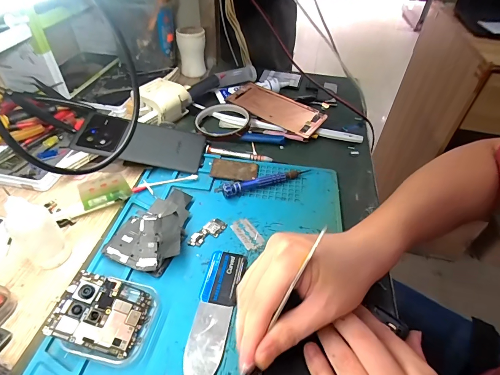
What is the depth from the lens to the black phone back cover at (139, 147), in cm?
40.7
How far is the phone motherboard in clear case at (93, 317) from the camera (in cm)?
24.7
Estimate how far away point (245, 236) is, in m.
0.327
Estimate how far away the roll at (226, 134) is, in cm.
46.9
